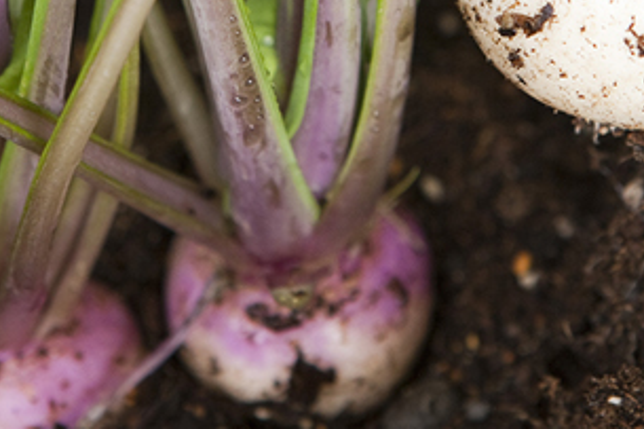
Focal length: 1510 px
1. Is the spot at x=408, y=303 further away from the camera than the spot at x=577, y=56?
yes
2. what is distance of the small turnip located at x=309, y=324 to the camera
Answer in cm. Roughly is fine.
29 cm
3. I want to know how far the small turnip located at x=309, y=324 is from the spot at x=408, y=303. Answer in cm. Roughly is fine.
2 cm
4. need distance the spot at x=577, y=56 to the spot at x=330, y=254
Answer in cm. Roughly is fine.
7 cm
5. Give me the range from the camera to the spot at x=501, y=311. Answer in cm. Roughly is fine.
30 cm
